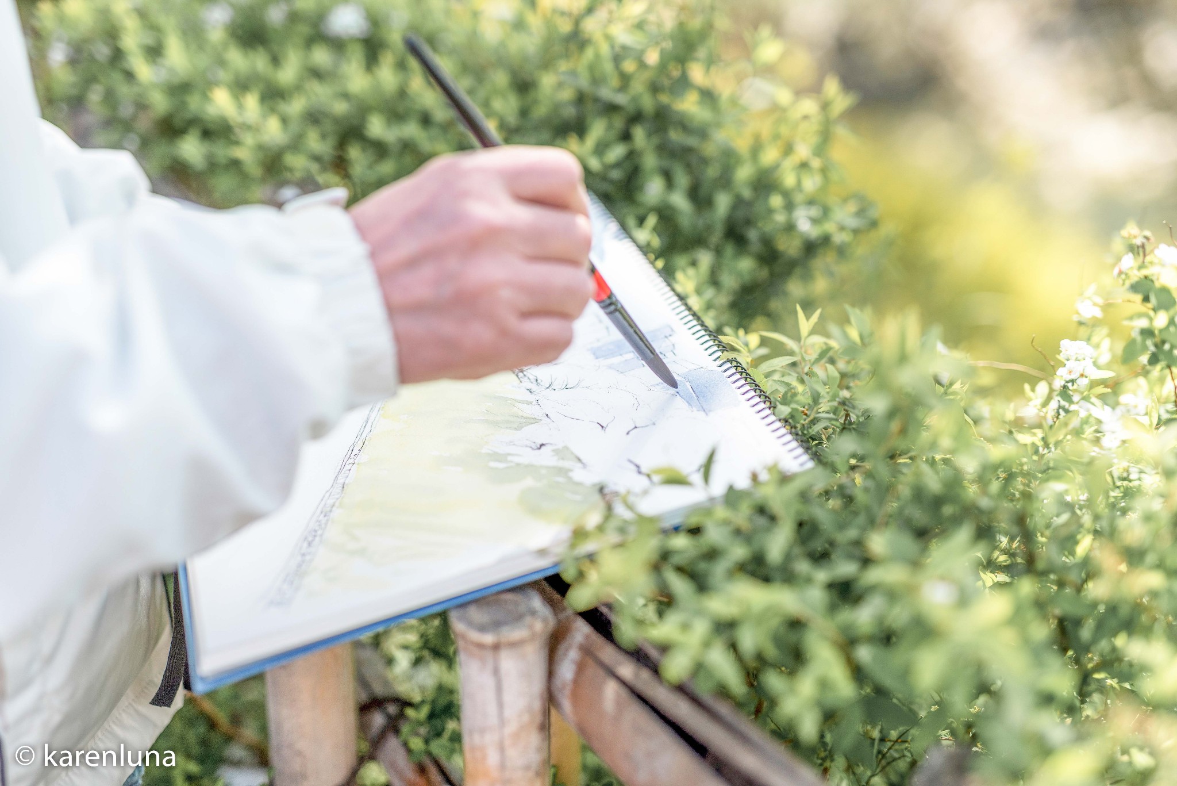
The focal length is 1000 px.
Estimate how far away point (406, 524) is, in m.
0.391
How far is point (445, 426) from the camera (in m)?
0.451
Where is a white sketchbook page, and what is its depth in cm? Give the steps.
Pixel: (479, 482)
Edge pixels: (192, 618), (719, 369)
Size in pixels = √((719 - 192)² + (618 - 369)²) = 583 px
True size ≈ 24.0 cm
Depth = focal length · true size / size in pixels = 1000 · 24.0 / 583 = 41.2 cm
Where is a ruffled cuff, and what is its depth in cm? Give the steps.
Pixel: (349, 290)
Edge pixels: (313, 194), (384, 396)
Size in pixels = √((384 - 313)² + (396 - 194)²) = 214 px
True size ≈ 7.2 cm
Depth = focal length · true size / size in pixels = 1000 · 7.2 / 214 = 33.6 cm
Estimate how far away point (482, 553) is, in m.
0.373
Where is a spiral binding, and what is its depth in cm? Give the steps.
Pixel: (711, 345)
Edge pixels: (589, 197), (812, 463)
Size in pixels = √((812 - 589)² + (463 - 197)²) = 347 px
True size ≈ 16.0 cm
Depth = focal length · true size / size in pixels = 1000 · 16.0 / 347 = 46.1 cm
